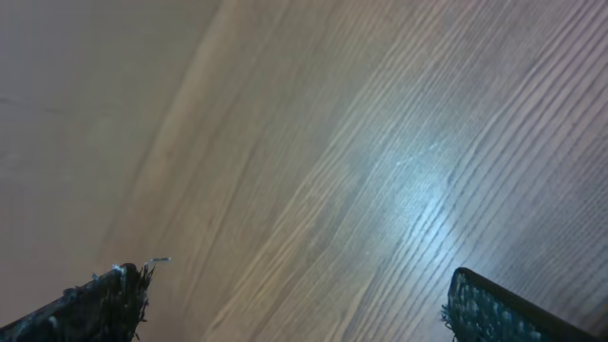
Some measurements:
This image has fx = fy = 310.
So how far away from us is the spot at pixel (565,147) in this picture in centimeters? Just the number.
Answer: 32.0
So how far away from us is the spot at pixel (84,132) in this picture in centimeters? Just the number.
Answer: 58.1
Tell me how far into the scene the spot at pixel (564,146) sits, measured from the camera. [centimeters] Just the number.
Answer: 32.0
